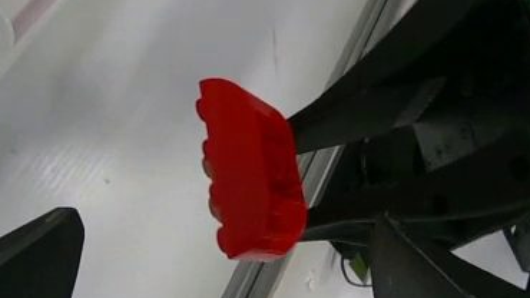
side offset the red curved lego near (248, 149):
right: 8 millimeters
camera range to the red curved lego near (248, 149):
185 millimeters
